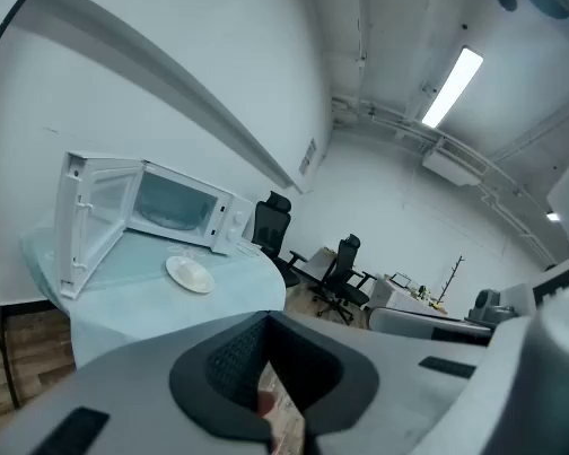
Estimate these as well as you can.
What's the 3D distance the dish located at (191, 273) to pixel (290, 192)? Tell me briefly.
It comes to 233.6cm.

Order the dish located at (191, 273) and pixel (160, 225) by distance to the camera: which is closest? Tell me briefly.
That's the dish located at (191, 273).

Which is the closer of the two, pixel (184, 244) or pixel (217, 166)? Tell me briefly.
Pixel (184, 244), by the look of it.

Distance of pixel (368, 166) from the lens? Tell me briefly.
Maybe 277.6cm.

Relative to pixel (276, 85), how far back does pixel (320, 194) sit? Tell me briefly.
Pixel (320, 194) is farther by 181.8cm.

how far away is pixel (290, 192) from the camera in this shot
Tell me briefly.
Its depth is about 264.4cm.

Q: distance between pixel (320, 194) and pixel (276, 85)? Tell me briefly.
Estimated: 202.2cm.

